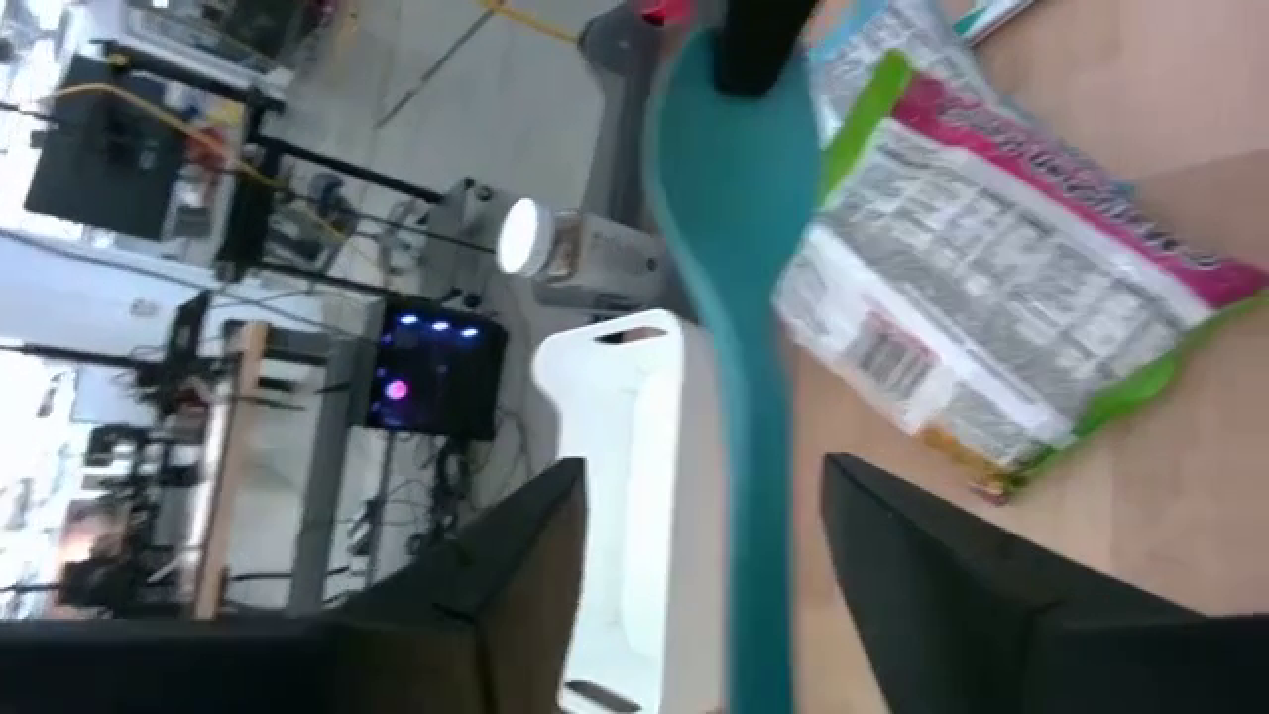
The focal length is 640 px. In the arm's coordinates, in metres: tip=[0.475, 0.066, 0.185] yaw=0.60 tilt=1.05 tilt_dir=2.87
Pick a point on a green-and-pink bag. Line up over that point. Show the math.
Green-and-pink bag: pixel (1012, 260)
Going straight down, the gripper lands at: (1071, 545)
Offset right in the image ≈ 0.017 m (as if seen from straight overhead; perspective puts the point's pixel left of the landing spot)
Offset up in the image ≈ 0.089 m
Image right, in the arm's axes = (cos(yaw), sin(yaw)) = (cos(0.60), sin(0.60)) = (0.825, 0.565)
Image up, in the arm's axes = (-sin(yaw), cos(yaw)) = (-0.565, 0.825)
Move = offset right · image right + offset up · image up = 0.017 · (0.825, 0.565) + 0.089 · (-0.565, 0.825) = (-0.036, 0.083) m
Target = tip + move = (0.475, 0.066) + (-0.036, 0.083) = (0.439, 0.149) m
Distance to move = √((-0.036)² + 0.083²) = 0.090 m
Lined up to begin with (within 0.02 m)? 0.090 ≥ 0.02, so no
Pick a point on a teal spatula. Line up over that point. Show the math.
Teal spatula: pixel (732, 298)
Going straight down, the gripper lands at: (1071, 545)
Offset right in the image ≈ 0.014 m (as if seen from straight overhead; perspective puts the point's pixel left of the landing spot)
Offset up in the image ≈ 0.026 m
Image right, in the arm's axes = (cos(yaw), sin(yaw)) = (cos(0.60), sin(0.60)) = (0.825, 0.565)
Image up, in the arm's axes = (-sin(yaw), cos(yaw)) = (-0.565, 0.825)
Move = offset right · image right + offset up · image up = 0.014 · (0.825, 0.565) + 0.026 · (-0.565, 0.825) = (-0.003, 0.029) m
Target = tip + move = (0.475, 0.066) + (-0.003, 0.029) = (0.472, 0.095) m
Distance to move = √((-0.003)² + 0.029²) = 0.029 m
Lined up to begin with (within 0.02 m)? 0.029 ≥ 0.02, so no
